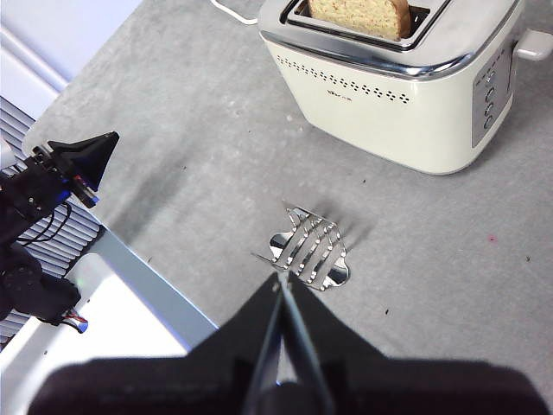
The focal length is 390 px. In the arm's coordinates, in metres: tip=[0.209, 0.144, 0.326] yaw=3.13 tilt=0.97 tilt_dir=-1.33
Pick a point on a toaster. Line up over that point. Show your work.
Toaster: pixel (406, 86)
Spot straight below the gripper: (389, 403)
Error right in the picture ≈ 0.061 m
Error up in the picture ≈ 0.220 m
Picture right, in the arm's axes = (cos(yaw), sin(yaw)) = (cos(3.13), sin(3.13)) = (-1.000, 0.012)
Picture up, in the arm's axes = (-sin(yaw), cos(yaw)) = (-0.012, -1.000)
Move = error right × picture right + error up × picture up = 0.061 × (-1.000, 0.012) + 0.220 × (-0.012, -1.000) = (-0.064, -0.219) m
Target = tip + move = (0.209, 0.144) + (-0.064, -0.219) = (0.145, -0.075) m
Distance to move = √((-0.064)² + (-0.219)²) = 0.228 m
Lined up already (within 0.02 m)? 0.228 ≥ 0.02, so no
